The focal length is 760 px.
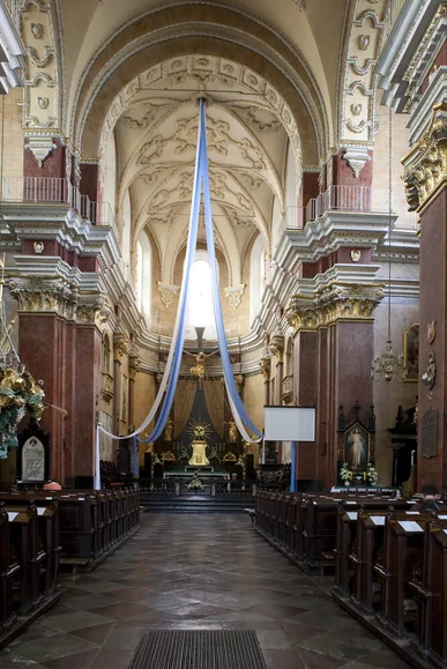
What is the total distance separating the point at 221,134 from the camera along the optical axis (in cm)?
2361

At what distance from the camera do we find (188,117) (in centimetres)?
2274

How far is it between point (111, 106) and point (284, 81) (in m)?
4.36

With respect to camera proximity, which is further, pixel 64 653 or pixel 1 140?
pixel 1 140

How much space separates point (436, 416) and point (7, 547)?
5306mm

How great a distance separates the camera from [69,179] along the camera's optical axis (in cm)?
1801

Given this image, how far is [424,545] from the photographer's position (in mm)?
5197

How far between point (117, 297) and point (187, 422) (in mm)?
8953

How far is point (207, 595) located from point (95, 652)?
229 centimetres

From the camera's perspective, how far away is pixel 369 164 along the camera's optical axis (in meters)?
17.6

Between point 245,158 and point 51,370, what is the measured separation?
10.9 m

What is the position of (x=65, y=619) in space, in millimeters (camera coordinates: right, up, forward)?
(-1332, -2402, 6403)

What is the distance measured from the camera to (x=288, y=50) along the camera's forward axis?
18.4m

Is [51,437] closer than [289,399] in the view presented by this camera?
Yes

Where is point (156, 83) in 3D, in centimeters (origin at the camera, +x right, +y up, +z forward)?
(-179, 669, 2038)

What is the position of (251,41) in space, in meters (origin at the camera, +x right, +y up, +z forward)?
(0.68, 7.16, 18.65)

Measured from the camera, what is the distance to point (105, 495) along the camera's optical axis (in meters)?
10.8

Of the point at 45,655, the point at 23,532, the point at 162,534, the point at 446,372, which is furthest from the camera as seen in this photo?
the point at 162,534

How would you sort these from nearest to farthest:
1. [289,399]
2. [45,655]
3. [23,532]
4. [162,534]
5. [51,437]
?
[45,655] < [23,532] < [162,534] < [51,437] < [289,399]

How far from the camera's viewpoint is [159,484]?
77.5 feet

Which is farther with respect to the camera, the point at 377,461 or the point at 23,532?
the point at 377,461

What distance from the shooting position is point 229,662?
16.8 feet

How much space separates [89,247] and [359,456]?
816cm
